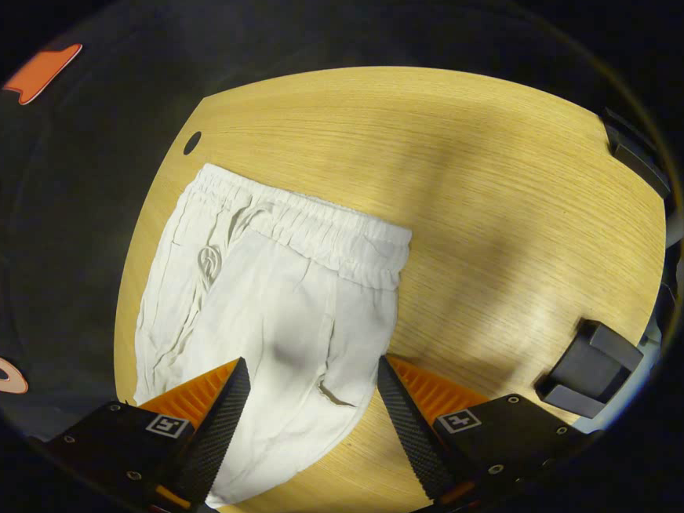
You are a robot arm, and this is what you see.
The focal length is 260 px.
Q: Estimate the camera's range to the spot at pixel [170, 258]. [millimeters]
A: 276 mm
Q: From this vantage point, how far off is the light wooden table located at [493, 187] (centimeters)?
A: 13.6 cm
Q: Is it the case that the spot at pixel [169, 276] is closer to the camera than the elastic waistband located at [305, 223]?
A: Nope
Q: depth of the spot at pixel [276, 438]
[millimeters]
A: 158 mm
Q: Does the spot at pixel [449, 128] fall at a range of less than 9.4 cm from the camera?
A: Nope
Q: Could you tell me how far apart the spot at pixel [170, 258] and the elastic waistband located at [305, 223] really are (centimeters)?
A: 21.8 cm
